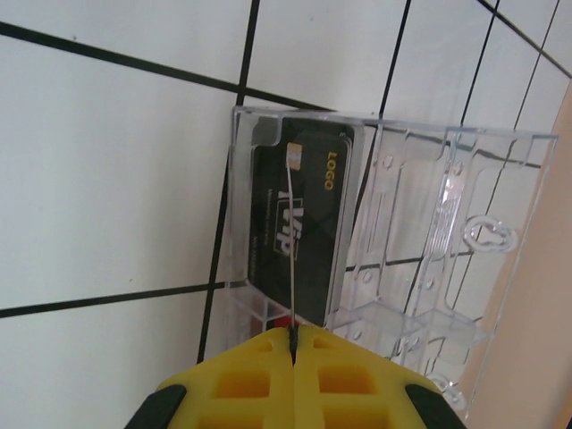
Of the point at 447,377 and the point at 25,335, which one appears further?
the point at 447,377

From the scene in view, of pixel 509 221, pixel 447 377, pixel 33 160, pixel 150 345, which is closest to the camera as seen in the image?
pixel 33 160

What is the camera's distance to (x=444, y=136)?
0.888 ft

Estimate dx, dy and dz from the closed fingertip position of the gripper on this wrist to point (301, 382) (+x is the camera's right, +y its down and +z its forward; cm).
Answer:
(0.1, -0.4, -2.9)

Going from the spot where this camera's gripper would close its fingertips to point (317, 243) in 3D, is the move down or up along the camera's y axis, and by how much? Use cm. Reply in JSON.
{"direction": "up", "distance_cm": 2.4}

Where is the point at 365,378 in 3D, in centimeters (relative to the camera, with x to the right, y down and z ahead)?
(1.6, 3.1, 6.9)

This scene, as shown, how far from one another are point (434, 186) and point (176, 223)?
211mm

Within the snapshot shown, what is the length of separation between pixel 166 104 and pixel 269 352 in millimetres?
111

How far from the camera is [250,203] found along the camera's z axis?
172 mm

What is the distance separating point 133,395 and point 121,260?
7.6 centimetres

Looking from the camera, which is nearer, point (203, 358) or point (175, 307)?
point (175, 307)

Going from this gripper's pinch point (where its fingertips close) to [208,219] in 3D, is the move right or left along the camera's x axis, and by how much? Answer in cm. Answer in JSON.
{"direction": "left", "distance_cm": 4.0}

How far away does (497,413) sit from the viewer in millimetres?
470

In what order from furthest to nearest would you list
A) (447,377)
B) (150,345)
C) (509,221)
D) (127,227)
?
1. (447,377)
2. (509,221)
3. (150,345)
4. (127,227)

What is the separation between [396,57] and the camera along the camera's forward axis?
213 mm

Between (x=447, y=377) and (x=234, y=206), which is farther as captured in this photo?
(x=447, y=377)

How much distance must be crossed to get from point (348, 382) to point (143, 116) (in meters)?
0.122

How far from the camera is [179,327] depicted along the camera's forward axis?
18.1 cm

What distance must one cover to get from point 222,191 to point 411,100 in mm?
146

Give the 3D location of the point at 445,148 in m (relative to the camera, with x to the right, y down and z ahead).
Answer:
(0.126, -0.055, 0.277)

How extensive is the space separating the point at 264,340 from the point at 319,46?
15.3 cm

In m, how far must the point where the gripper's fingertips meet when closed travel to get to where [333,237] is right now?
0.059

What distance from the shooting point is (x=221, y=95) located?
15.6 centimetres

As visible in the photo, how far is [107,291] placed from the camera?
0.503 ft

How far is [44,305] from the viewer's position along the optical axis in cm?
14.0

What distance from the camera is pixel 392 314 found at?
12.12 inches

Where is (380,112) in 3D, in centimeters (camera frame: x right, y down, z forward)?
(5.9, -6.6, 21.9)
